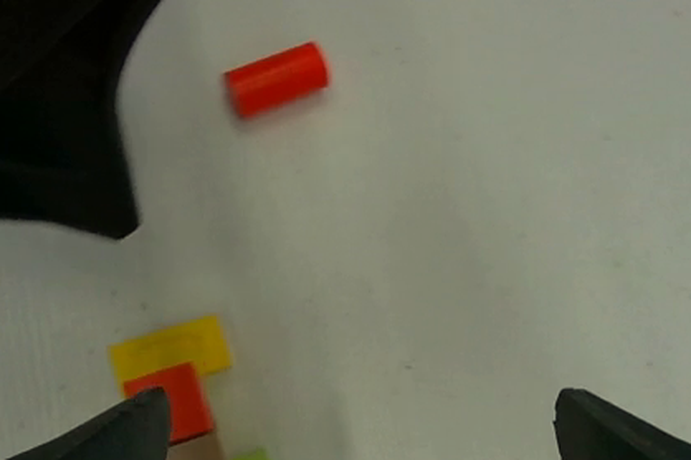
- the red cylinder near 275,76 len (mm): 53
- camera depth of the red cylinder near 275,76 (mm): 325
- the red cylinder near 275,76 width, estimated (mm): 24
